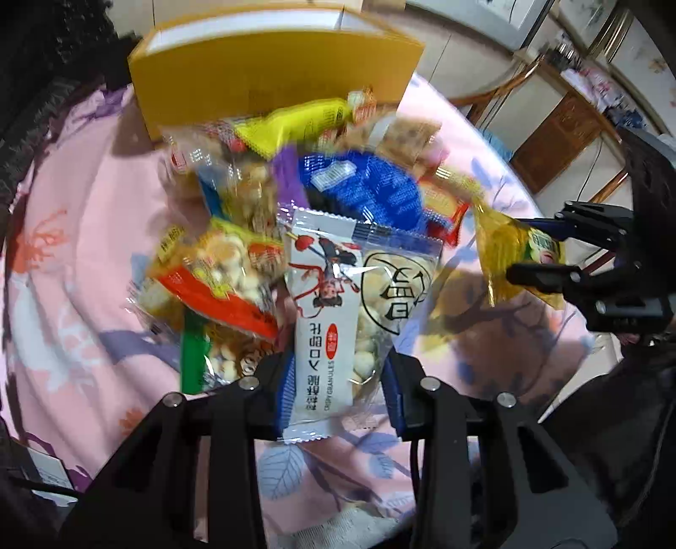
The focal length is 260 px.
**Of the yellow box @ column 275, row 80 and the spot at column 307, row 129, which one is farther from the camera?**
yellow box @ column 275, row 80

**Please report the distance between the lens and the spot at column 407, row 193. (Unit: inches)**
7.5

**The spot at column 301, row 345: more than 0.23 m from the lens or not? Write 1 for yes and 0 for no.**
0

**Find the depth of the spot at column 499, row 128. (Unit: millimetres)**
872

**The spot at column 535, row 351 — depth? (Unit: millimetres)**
204

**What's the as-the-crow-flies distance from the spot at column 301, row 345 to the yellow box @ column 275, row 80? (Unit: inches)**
10.0

